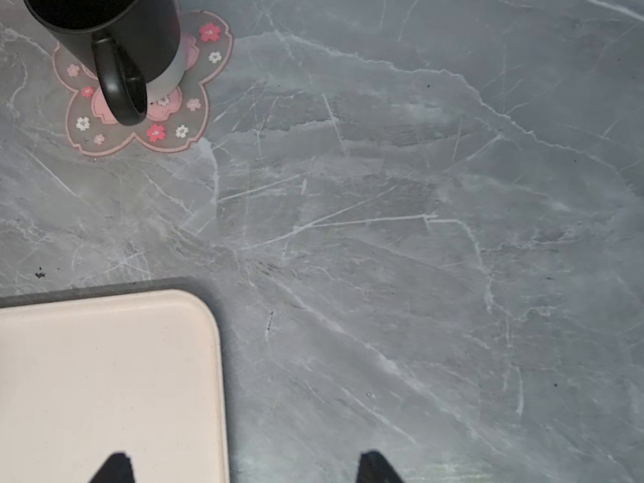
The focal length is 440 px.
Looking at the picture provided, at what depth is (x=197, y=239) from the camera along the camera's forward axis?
0.313 meters

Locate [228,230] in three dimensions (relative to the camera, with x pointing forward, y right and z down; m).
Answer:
(0.315, -0.071, -0.008)

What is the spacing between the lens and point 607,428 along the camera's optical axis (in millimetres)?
302

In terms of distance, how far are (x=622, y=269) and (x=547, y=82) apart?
0.424 feet

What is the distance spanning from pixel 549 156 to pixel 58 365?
0.372 meters

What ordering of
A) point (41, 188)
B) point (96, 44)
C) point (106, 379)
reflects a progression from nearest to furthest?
point (96, 44) → point (106, 379) → point (41, 188)

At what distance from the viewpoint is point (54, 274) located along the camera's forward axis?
0.303 m

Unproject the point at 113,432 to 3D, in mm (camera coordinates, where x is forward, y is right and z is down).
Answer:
(282, -144, 122)

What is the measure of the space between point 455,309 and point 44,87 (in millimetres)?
361

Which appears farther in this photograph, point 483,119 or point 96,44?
point 483,119

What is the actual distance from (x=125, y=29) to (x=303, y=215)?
0.164 m

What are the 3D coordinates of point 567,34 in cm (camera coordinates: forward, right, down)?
(35.3, 17.5, -14.3)

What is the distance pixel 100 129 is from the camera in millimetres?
325

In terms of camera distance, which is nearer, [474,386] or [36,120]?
[474,386]

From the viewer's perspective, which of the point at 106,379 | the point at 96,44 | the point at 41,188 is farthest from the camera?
the point at 41,188

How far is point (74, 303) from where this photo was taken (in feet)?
0.938

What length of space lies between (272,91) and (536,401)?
0.875 ft

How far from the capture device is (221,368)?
282 mm

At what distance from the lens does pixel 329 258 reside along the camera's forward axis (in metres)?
0.314

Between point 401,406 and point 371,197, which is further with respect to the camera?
point 371,197

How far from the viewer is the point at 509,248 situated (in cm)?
32.1

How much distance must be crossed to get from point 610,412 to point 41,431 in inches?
14.48

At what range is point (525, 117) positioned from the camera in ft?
1.113
